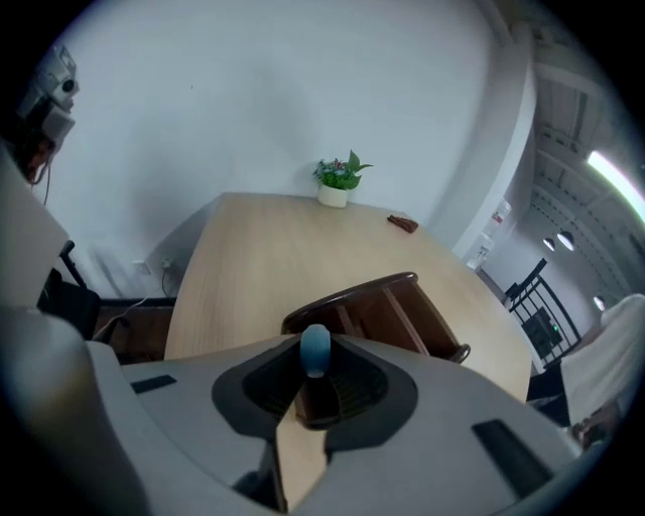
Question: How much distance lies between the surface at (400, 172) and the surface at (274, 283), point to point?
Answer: 83.0 centimetres

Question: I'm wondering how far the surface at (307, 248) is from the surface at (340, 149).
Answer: 47.7 centimetres

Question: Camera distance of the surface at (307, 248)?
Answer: 35.0 centimetres

